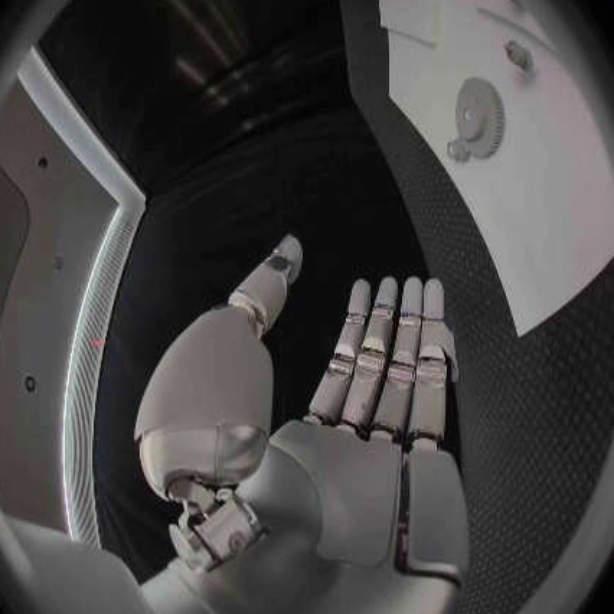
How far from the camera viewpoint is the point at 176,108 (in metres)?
0.903

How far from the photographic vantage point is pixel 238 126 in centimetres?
106.5

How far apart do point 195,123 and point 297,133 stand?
73.8 centimetres

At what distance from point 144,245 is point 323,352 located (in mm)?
1403

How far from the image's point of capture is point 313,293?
69.5cm

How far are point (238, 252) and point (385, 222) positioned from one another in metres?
0.622

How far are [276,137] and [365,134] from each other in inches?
21.37

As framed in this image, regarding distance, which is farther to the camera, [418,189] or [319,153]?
[319,153]

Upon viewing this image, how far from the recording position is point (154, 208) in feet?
4.081

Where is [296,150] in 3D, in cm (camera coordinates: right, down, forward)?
(-5.3, -69.1, 96.3)

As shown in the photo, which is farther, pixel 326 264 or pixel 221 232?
pixel 221 232

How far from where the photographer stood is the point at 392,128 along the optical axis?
0.973 ft

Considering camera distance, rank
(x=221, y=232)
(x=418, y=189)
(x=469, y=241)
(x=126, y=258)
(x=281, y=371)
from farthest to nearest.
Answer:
(x=126, y=258)
(x=221, y=232)
(x=281, y=371)
(x=418, y=189)
(x=469, y=241)

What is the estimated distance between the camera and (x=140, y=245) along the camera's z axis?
1.140 metres

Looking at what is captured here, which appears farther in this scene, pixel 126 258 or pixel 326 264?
pixel 126 258

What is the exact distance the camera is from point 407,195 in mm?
317

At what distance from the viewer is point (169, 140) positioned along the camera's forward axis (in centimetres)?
106.5

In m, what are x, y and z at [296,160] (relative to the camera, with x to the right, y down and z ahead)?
(-0.051, -0.617, 0.934)

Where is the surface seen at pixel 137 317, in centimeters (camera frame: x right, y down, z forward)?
(-99.9, 4.8, 90.6)

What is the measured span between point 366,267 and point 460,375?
488 millimetres

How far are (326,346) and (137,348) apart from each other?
3.348 feet

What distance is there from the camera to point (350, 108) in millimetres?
993

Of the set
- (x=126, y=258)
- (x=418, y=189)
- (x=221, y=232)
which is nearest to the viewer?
(x=418, y=189)
